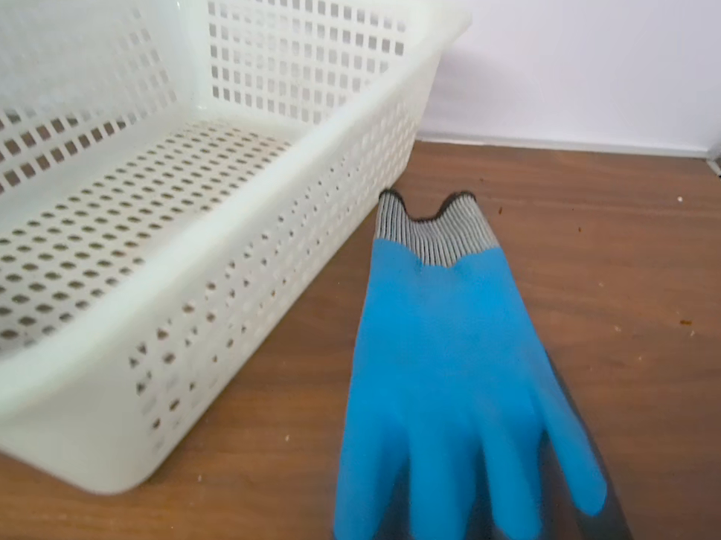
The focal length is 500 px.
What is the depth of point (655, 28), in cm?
40.0
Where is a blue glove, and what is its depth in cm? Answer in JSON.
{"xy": [446, 367], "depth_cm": 21.6}
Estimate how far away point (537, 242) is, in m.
0.348
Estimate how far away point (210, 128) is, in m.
0.422
